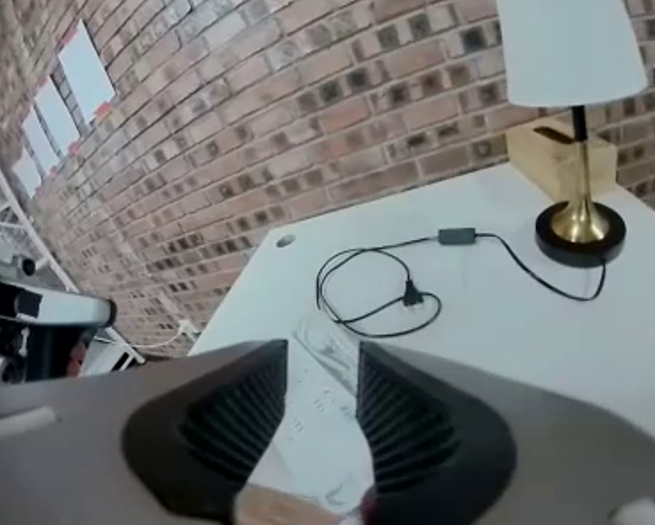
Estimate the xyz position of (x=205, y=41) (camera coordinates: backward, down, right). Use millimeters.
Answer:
(-477, -523, -301)

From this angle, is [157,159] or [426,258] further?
[157,159]

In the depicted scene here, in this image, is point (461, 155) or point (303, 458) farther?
point (461, 155)

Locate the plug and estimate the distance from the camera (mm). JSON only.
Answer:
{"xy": [410, 287], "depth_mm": 382}

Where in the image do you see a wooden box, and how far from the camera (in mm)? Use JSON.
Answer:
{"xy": [559, 155], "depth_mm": 325}

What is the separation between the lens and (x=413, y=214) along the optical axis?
1.781 ft

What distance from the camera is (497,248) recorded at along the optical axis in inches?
14.55

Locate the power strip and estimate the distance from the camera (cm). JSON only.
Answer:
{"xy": [314, 363], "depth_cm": 35.2}

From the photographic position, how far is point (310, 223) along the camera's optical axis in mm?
715

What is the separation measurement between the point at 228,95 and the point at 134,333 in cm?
172.1

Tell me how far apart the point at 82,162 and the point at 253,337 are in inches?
41.06

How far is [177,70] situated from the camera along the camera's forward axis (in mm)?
531

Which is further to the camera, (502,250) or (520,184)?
(520,184)

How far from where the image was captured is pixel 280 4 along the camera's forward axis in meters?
0.407

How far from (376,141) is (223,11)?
48.5cm

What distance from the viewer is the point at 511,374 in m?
0.239

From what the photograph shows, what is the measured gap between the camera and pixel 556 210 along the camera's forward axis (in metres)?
0.327

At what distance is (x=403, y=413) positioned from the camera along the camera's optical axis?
0.086m

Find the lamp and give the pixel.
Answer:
(566, 18)

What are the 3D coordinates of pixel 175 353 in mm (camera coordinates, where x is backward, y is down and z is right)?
(-1565, 601, -946)

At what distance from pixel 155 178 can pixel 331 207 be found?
598 millimetres
